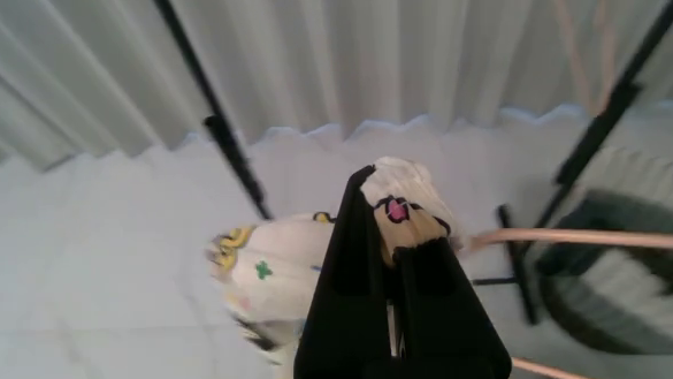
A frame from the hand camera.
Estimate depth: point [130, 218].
Around 1.482 metres.
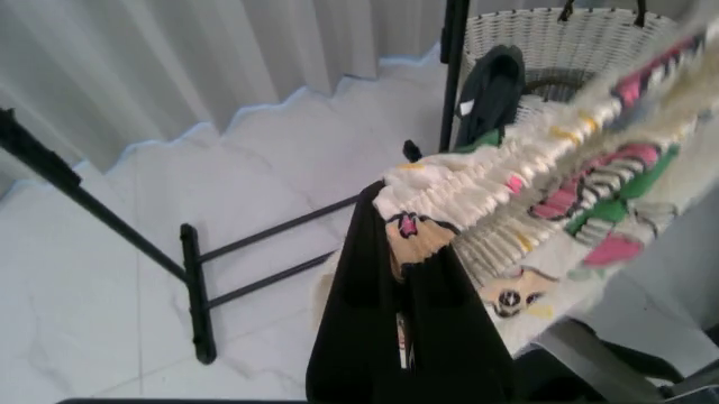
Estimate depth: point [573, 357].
Around 0.557 metres.
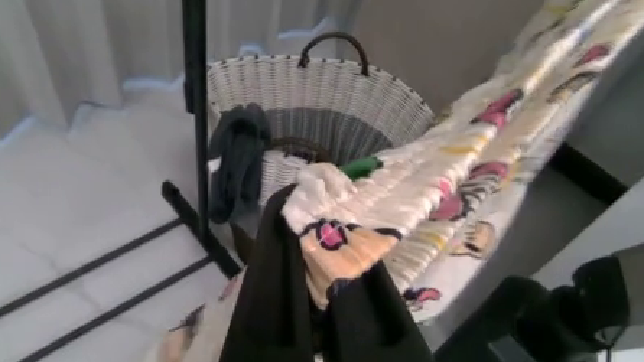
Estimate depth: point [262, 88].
Around 1.055 metres.
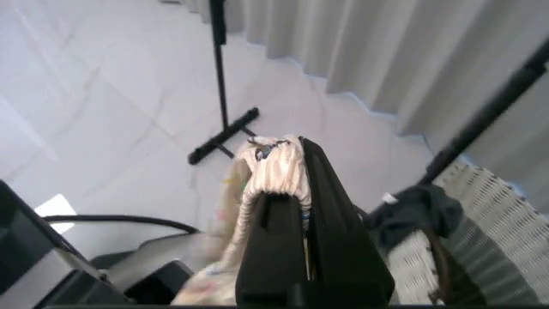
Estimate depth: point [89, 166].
Around 1.086 metres.
